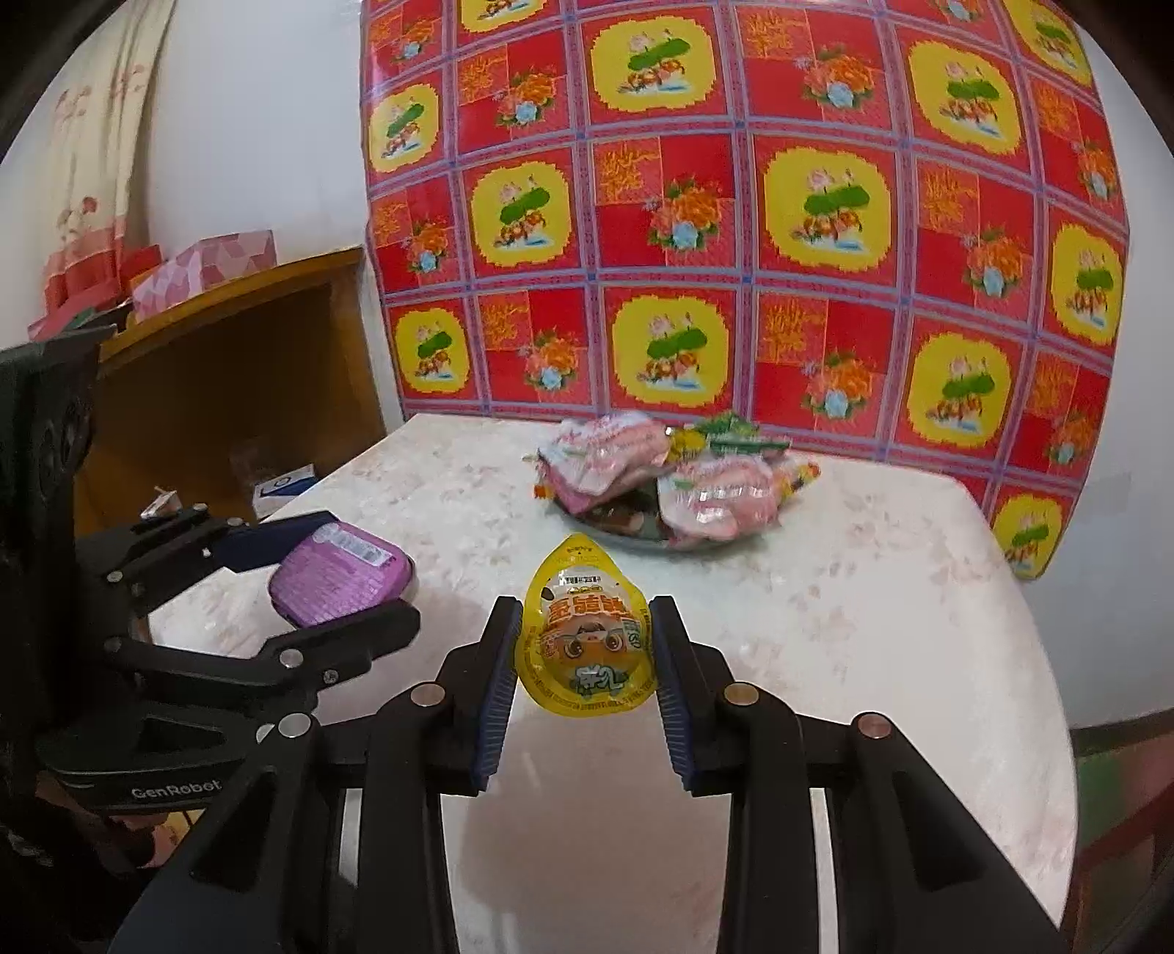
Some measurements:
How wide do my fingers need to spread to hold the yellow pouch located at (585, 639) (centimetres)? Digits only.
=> 3.3
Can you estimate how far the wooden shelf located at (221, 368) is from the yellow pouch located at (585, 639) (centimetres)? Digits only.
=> 85.1
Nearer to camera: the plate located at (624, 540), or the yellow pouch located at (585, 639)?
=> yellow pouch
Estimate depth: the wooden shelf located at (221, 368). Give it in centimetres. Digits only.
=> 58.5
